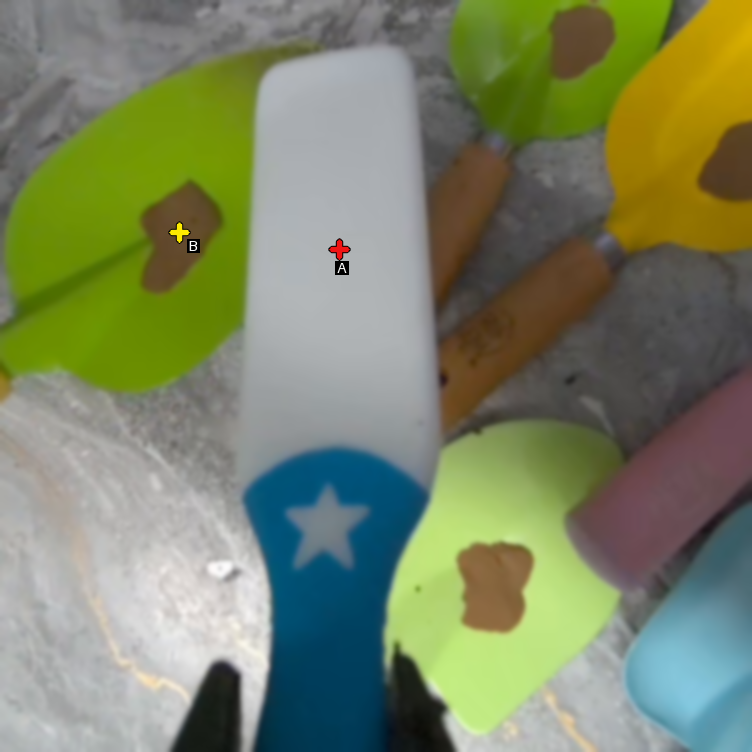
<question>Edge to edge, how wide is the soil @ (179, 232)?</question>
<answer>roughly 2.4 cm</answer>
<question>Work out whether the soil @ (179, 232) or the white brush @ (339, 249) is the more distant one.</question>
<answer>the soil</answer>
